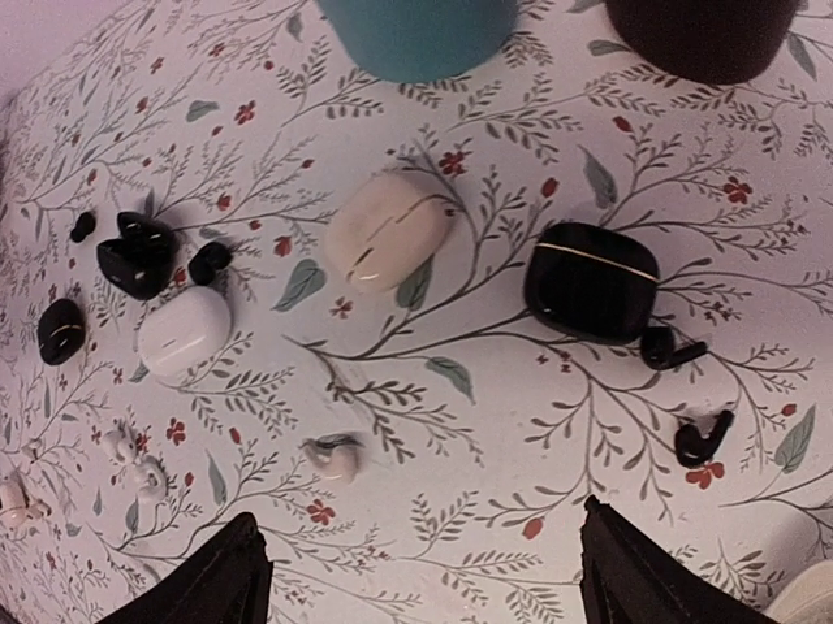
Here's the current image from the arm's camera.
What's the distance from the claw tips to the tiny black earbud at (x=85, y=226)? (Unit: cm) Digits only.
33.7

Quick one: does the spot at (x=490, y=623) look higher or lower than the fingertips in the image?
lower

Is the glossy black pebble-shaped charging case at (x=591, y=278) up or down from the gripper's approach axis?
up

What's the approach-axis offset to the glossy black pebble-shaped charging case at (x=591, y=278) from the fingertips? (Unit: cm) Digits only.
8.7

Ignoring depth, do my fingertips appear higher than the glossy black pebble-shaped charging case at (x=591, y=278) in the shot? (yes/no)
no

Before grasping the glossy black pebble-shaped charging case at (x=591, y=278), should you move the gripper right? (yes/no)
yes

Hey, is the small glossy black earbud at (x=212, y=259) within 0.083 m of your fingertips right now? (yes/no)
no

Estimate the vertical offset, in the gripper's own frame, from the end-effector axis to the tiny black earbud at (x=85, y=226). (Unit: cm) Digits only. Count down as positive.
-2.9

